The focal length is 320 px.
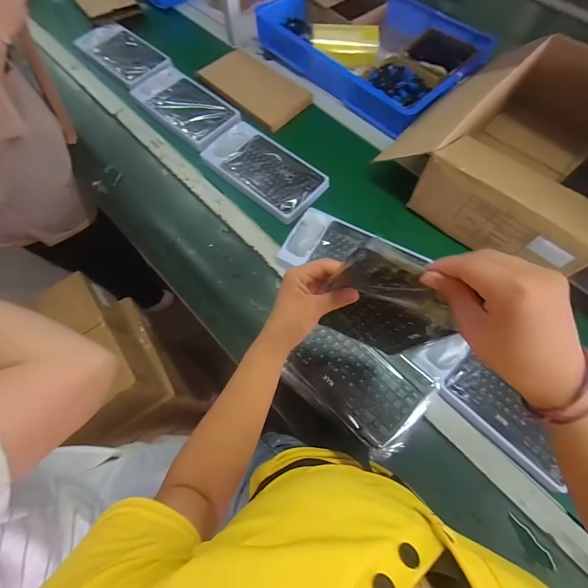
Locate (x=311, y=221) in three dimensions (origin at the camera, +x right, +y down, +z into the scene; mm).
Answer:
(43, -174, 767)

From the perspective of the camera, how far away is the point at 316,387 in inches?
21.61

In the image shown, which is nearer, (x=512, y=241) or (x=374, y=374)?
(x=374, y=374)

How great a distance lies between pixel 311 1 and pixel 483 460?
139.6cm

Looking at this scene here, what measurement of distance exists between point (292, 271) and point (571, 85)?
1.03 metres

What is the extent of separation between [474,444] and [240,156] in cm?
86.7

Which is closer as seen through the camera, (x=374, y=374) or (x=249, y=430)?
(x=249, y=430)

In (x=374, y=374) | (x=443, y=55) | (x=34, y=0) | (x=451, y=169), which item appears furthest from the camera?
(x=34, y=0)

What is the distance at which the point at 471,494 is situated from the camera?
56.5 centimetres

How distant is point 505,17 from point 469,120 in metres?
1.56

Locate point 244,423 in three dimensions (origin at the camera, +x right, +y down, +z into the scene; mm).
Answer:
(-55, 143, 352)

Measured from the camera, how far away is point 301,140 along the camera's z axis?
3.174ft

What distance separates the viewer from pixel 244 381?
354mm

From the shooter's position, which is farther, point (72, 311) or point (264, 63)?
point (264, 63)

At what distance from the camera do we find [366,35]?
947mm

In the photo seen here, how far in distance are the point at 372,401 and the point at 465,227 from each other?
0.45 m

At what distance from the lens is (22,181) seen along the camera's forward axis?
0.81 meters

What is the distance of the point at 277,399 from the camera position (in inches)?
24.39

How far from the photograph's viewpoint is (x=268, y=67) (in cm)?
102.7

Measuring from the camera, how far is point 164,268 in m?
0.75

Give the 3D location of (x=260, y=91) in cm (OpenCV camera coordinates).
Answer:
(-10.6, -63.4, 99.0)

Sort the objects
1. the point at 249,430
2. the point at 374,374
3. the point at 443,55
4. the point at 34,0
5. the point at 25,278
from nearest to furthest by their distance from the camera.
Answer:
the point at 249,430 < the point at 374,374 < the point at 443,55 < the point at 25,278 < the point at 34,0

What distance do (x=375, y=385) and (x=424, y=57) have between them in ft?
3.42
